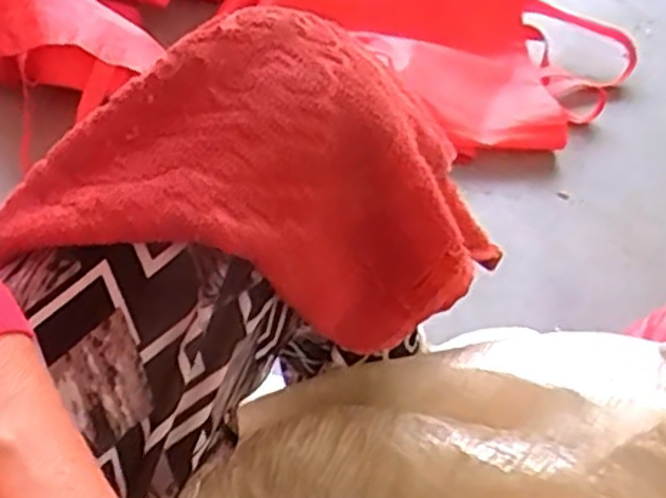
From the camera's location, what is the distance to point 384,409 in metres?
0.532

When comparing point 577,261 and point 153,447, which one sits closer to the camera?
point 153,447

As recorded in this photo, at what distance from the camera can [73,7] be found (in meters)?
0.955

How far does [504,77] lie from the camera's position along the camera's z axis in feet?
3.939

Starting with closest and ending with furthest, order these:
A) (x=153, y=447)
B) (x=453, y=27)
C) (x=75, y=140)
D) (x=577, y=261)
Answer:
(x=153, y=447) < (x=75, y=140) < (x=577, y=261) < (x=453, y=27)

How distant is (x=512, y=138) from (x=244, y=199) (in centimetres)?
77.2

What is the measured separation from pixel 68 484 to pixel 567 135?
95.9 centimetres

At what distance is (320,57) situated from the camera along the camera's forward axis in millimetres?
396

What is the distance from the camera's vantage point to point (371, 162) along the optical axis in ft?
1.282

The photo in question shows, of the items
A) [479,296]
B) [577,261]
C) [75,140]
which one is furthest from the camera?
[577,261]

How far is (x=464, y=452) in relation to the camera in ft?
1.656

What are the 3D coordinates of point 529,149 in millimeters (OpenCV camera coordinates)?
(245, -126, 1091)

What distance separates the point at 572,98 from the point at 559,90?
0.067 feet

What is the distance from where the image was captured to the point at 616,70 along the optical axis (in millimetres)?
1331

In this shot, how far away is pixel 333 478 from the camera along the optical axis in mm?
501

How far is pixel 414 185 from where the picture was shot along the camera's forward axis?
1.315 ft

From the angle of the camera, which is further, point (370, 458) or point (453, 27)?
point (453, 27)

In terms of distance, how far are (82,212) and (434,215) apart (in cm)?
16.9

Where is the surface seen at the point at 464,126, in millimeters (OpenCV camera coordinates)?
(163, -155, 1076)

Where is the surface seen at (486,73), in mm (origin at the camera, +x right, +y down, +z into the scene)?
(209, -245, 1194)

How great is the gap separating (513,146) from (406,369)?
61.4 cm

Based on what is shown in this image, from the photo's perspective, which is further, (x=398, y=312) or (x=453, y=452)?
(x=453, y=452)

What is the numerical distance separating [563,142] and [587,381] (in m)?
0.629
